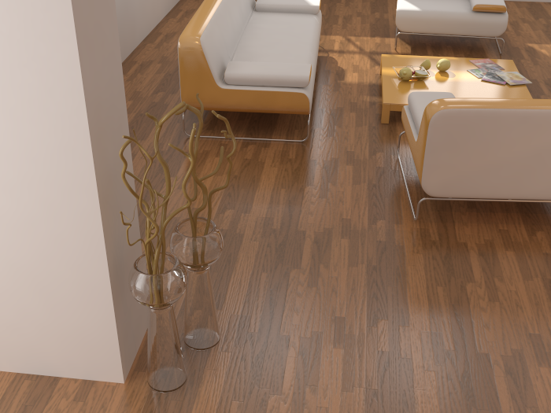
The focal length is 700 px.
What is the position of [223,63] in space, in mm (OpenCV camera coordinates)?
(-340, -931, 4518)

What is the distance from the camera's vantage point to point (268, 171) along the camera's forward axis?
4.12 m

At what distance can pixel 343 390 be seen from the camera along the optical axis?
2.63 meters

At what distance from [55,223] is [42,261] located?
0.17 metres

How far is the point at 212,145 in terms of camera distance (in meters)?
4.40

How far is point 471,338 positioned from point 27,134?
1.90 metres

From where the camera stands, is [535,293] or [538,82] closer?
[535,293]

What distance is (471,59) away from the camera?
539cm

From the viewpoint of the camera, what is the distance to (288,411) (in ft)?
8.31

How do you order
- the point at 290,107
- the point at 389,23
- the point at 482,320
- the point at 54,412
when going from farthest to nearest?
the point at 389,23 > the point at 290,107 > the point at 482,320 > the point at 54,412

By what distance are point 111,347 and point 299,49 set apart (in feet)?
9.71

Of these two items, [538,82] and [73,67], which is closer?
[73,67]

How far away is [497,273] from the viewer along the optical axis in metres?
3.27

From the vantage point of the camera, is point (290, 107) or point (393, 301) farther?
point (290, 107)

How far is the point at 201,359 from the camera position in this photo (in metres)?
2.76

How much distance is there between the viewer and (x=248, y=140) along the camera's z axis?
4476 mm

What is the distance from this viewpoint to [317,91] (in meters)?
5.21

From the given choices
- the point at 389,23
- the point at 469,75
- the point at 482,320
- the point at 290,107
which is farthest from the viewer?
the point at 389,23

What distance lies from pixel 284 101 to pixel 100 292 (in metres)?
2.22

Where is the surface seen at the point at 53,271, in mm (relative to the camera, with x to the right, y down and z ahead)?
(-769, 226, 2405)

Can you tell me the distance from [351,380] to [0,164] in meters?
1.49

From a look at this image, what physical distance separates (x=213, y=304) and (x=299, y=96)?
191cm

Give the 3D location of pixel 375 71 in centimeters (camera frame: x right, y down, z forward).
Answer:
(79, -108, 557)
